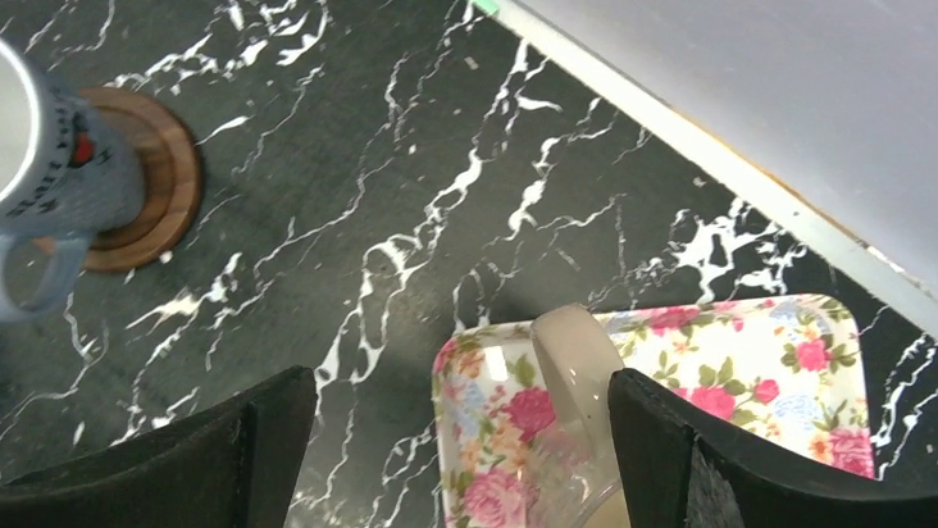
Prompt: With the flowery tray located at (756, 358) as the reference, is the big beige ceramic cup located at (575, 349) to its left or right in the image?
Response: Left.

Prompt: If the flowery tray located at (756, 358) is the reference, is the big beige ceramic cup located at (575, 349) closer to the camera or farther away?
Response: Closer.

